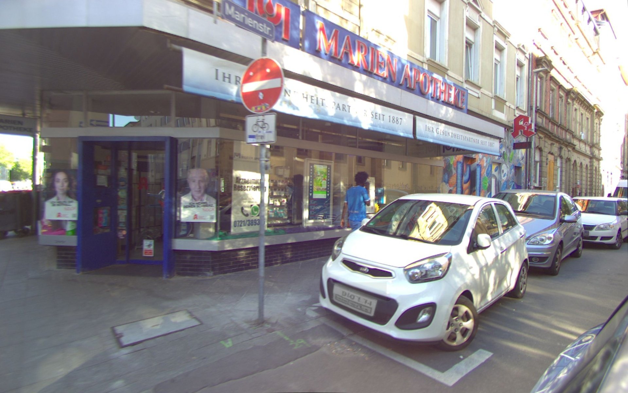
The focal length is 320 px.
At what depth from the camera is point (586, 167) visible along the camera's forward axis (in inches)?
977

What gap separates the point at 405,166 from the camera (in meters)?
10.2

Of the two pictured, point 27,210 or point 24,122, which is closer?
point 27,210

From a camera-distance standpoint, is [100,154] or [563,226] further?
[100,154]

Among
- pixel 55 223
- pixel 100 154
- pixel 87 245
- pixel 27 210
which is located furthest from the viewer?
pixel 100 154

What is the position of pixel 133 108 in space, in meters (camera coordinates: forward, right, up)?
(6.67, -3.61, 1.66)

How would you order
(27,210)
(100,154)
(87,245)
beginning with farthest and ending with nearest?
1. (100,154)
2. (27,210)
3. (87,245)

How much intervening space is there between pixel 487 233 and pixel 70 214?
6.56 m

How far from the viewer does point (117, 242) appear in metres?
7.09

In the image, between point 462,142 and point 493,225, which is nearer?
point 493,225

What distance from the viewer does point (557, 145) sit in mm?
19239

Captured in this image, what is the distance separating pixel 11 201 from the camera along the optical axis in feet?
29.0

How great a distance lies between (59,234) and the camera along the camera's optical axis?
5.54 m

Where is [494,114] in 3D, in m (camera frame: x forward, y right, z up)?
(12.64, 7.17, 2.94)

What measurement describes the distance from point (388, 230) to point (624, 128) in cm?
4755

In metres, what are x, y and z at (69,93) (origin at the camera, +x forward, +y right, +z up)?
(5.69, -4.20, 1.66)

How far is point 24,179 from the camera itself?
7451mm

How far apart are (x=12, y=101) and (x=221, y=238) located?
500 cm

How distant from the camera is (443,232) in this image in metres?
5.50

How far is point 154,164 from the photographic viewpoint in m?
10.1

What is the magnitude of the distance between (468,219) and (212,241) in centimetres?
376

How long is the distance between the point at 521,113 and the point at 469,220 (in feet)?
42.9

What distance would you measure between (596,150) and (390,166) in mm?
26729
